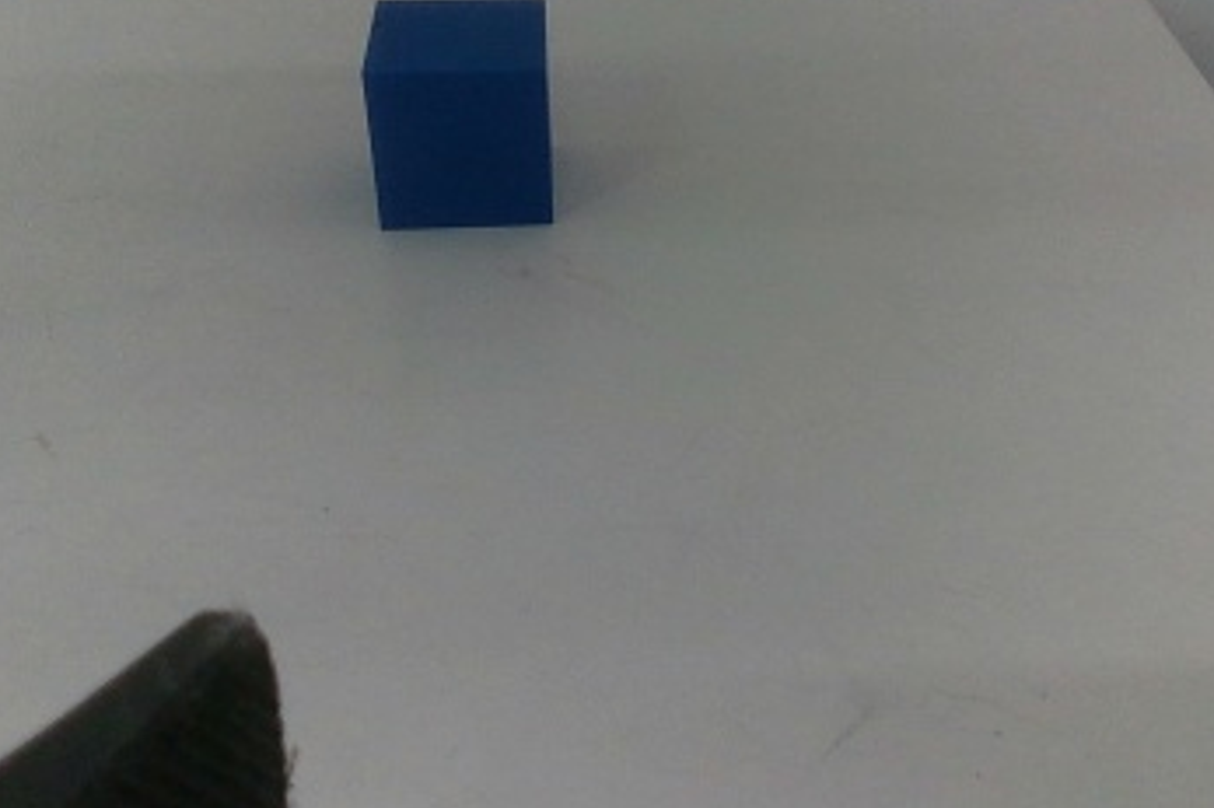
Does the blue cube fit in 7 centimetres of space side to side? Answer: yes
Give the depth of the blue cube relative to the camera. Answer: ~44.9 centimetres
